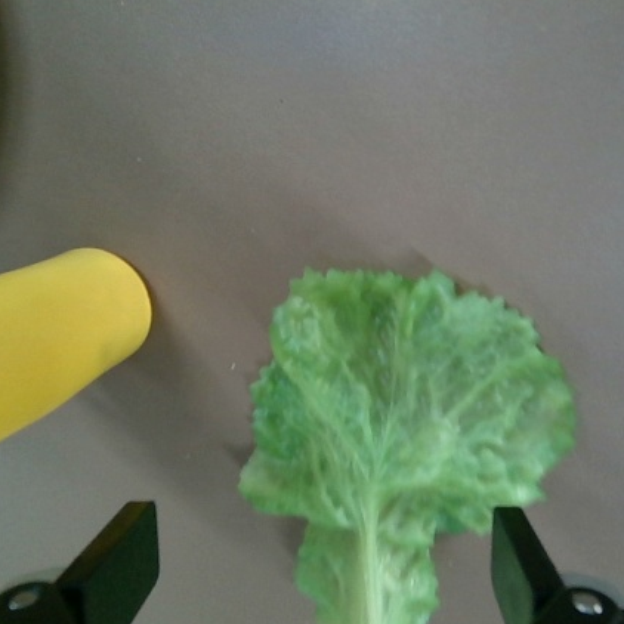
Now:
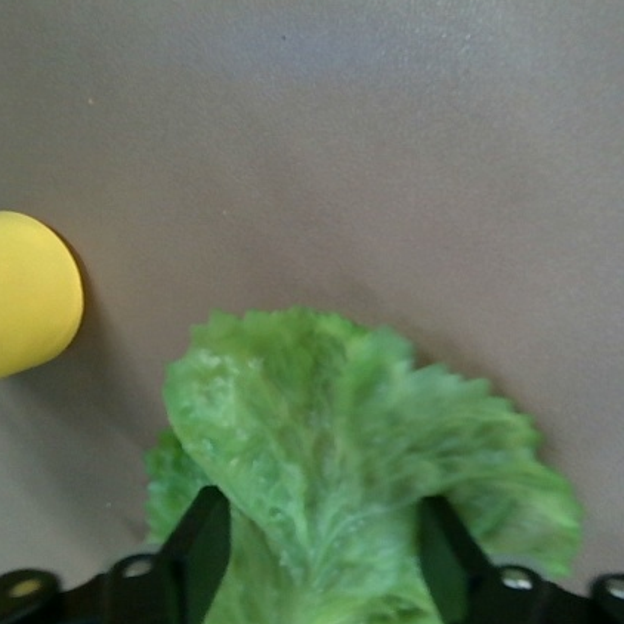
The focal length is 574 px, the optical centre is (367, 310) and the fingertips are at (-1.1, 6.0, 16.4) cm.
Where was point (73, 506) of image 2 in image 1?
[159, 462]
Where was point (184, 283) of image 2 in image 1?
[227, 283]
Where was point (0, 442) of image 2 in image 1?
[97, 424]
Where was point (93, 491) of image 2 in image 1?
[174, 449]
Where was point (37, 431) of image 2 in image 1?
[125, 410]
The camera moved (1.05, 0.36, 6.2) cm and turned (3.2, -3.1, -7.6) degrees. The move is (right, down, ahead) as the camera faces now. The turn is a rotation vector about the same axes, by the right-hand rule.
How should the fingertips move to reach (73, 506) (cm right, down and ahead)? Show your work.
Match in image 1: (159, 462)
Lens distortion: small
Without the rotation = (159, 462) rotated by (-3.2, 3.1, 7.6) degrees = (170, 467)
Shift in x = 170 - 73 = 97 px
Pixels from centre = 170 - 367 = -197 px
Depth = (focal length · move right - pixels from centre · move ahead) / shift = (574 · 1.05 - (-197) · 6.2) / 97 = (602.7 - (-1221.4)) / 97 = 1824.1 / 97 = 18.8 cm
Right of the camera = (x - centre x) · depth / focal length = (73 - 367) · 18.8 / 574 = -9.6 cm
Down from the camera = (y - centre y) · depth / focal length = (506 - 310) · 18.8 / 574 = 6.4 cm
From the fingertips = (right, down, depth) - fingertips = (-9.6, 6.4, 18.8) - (-1.1, 6.0, 16.4) = (-8.5, 0.4, 2.4) cm
Between the fingers? no
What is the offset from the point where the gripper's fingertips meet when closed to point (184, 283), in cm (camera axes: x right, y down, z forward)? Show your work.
Match in image 1: (227, 283)
Lens distortion: small
Without the rotation = (227, 283) rotated by (-3.2, 3.1, 7.6) degrees = (262, 299)
Shift in x = 262 - 184 = 78 px
Pixels from centre = 262 - 367 = -105 px
Depth = (focal length · move right - pixels from centre · move ahead) / shift = (574 · 1.05 - (-105) · 6.2) / 78 = (602.7 - (-651)) / 78 = 1253.7 / 78 = 16.1 cm
Right of the camera = (x - centre x) · depth / focal length = (184 - 367) · 16.1 / 574 = -5.1 cm
Down from the camera = (y - centre y) · depth / focal length = (283 - 310) · 16.1 / 574 = -0.8 cm
From the fingertips = (right, down, depth) - fingertips = (-5.1, -0.8, 16.1) - (-1.1, 6.0, 16.4) = (-4.0, -6.8, -0.3) cm
Between the fingers? no
